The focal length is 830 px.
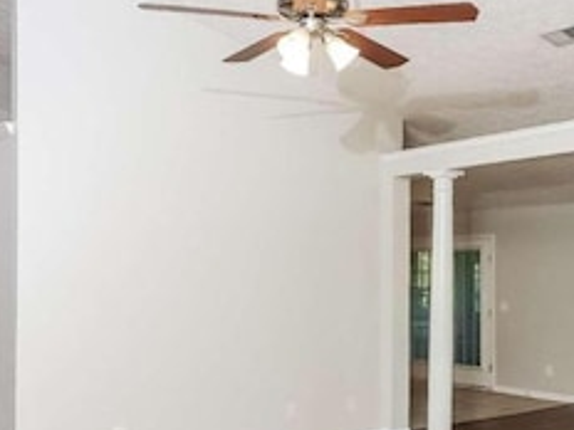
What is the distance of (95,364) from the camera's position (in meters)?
5.68

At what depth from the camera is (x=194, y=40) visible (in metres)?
6.34

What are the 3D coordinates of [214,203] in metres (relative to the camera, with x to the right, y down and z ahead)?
(-0.53, -0.06, 6.37)

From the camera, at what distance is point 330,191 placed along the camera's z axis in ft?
23.1

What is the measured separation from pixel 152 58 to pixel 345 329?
266 cm

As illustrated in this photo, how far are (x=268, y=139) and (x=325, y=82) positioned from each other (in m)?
0.71

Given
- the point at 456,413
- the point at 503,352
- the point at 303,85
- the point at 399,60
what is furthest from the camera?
the point at 503,352

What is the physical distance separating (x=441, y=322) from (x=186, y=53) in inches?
116

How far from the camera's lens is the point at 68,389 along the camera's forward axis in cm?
555

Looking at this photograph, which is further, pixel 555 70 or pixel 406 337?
pixel 406 337

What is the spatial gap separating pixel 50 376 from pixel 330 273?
97.4 inches

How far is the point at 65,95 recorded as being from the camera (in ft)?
18.8

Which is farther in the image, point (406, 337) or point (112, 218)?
point (406, 337)

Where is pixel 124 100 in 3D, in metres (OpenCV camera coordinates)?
(-1.09, -0.76, 5.98)

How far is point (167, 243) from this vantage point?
6.09m

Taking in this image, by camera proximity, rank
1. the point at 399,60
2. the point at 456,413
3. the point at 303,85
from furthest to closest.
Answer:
the point at 456,413
the point at 303,85
the point at 399,60

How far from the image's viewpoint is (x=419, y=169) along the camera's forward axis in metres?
7.07

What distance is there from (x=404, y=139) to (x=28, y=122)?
3615 millimetres

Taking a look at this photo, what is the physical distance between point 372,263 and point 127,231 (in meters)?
2.30

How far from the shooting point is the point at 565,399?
932cm

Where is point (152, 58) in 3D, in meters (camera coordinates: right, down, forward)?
(-0.92, -1.07, 6.13)

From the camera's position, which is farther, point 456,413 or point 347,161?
point 456,413

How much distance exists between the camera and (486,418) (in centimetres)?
820
